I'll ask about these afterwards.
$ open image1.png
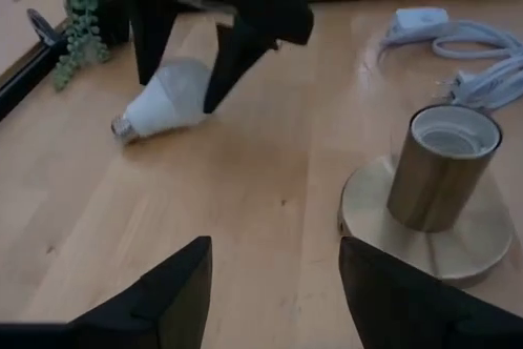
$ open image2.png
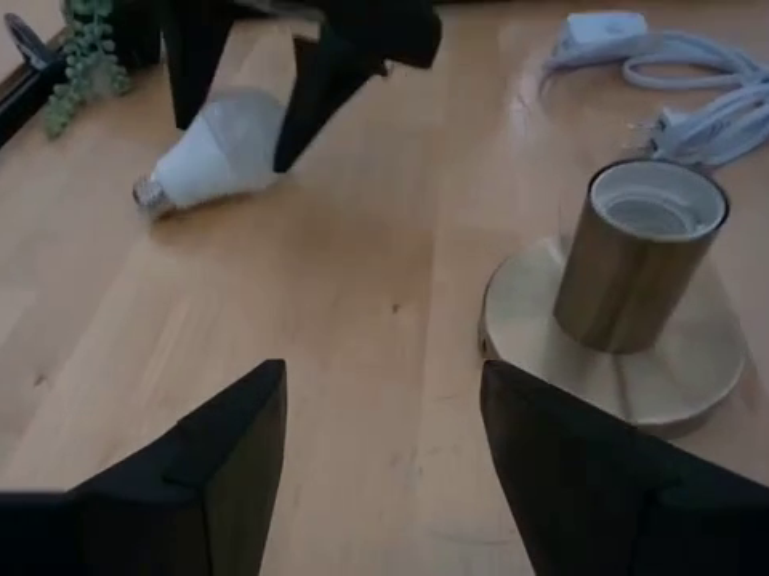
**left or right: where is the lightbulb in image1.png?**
Left.

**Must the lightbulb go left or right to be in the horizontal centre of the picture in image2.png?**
Right.

